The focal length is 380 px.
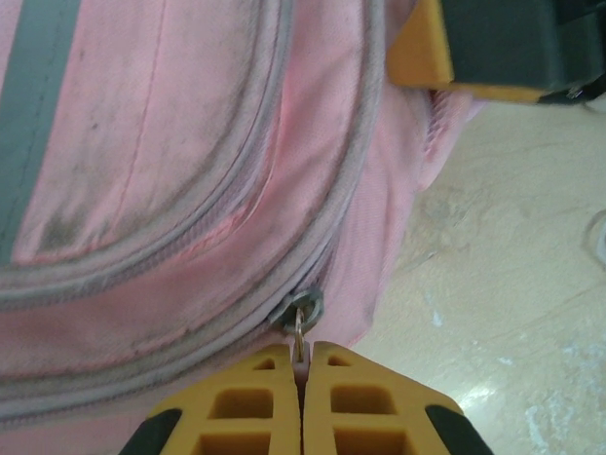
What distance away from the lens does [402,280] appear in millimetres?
207

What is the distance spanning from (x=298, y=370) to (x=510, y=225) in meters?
0.196

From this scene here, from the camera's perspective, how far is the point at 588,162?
25.0 centimetres

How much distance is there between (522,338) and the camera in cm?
21.2

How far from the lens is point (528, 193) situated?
0.235 metres

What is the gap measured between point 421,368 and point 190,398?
15.8 cm

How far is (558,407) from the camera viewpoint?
0.676 ft

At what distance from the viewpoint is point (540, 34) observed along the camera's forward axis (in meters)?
0.118

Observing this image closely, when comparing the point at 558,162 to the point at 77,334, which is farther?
the point at 558,162

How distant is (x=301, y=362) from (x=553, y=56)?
0.120m

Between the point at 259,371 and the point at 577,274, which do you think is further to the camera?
the point at 577,274

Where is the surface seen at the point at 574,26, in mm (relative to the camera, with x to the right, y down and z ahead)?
(81, -60, 114)

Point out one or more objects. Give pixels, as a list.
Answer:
- slider [299,309]

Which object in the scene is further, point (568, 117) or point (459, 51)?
point (568, 117)

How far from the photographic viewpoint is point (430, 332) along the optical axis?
0.203 m

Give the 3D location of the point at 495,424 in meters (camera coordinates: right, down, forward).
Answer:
(0.100, 0.102, 0.198)

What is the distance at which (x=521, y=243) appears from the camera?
226 millimetres

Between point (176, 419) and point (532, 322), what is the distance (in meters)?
0.215
